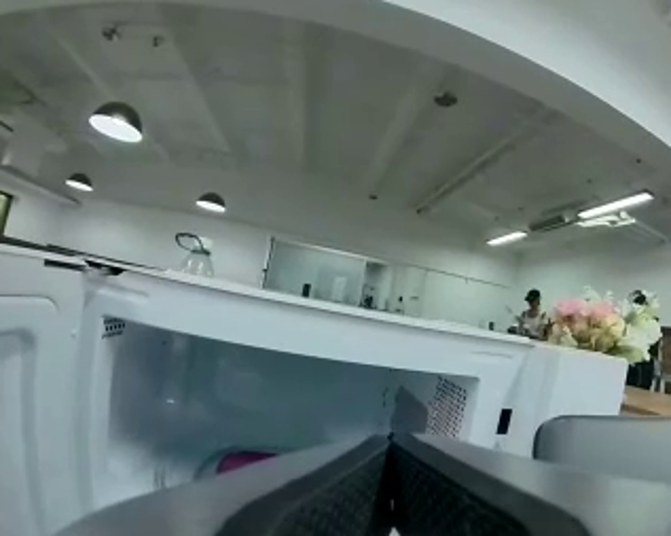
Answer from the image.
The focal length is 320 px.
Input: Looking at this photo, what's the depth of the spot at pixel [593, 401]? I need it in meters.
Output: 0.200 m
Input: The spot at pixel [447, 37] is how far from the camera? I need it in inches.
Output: 43.3 in
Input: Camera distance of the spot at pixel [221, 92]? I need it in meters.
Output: 3.463 m
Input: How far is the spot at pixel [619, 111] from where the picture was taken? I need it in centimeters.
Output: 109.9 cm
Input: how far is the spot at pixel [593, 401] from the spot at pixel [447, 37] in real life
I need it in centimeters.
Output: 142.0 cm
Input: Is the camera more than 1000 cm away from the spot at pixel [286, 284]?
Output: no
